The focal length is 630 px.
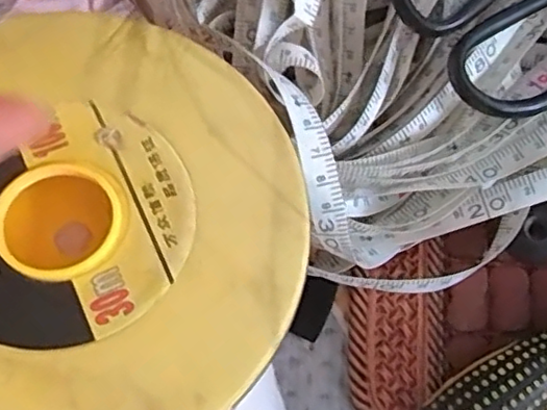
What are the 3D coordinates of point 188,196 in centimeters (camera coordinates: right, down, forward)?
(-2.6, -0.3, 20.6)

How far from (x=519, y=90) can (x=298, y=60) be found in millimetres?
99

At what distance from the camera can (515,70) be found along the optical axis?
26.7cm

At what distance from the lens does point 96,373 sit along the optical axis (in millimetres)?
187

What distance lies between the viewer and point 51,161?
208 millimetres

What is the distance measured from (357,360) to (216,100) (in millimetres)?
122

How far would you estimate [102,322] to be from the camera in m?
0.192

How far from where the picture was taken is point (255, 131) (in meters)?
0.215

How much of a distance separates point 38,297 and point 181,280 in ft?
0.133

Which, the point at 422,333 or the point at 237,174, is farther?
the point at 422,333

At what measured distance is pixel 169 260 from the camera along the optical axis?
0.654ft

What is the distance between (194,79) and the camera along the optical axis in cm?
22.2

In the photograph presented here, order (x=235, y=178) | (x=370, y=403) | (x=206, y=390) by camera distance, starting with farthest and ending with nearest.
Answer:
(x=370, y=403) > (x=235, y=178) > (x=206, y=390)

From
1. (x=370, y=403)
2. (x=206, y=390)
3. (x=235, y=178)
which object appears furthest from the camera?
(x=370, y=403)

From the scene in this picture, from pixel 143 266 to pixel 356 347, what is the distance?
4.16 inches

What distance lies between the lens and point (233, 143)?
212 mm

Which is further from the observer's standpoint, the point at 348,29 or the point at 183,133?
the point at 348,29

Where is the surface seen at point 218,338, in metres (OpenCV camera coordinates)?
(-0.016, 0.039, 0.191)

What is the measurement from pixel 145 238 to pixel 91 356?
3.7 centimetres

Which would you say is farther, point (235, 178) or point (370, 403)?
point (370, 403)

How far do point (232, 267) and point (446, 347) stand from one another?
4.34 inches

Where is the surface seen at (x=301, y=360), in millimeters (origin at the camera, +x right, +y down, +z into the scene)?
(13, 67, 272)

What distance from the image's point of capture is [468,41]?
0.240 m
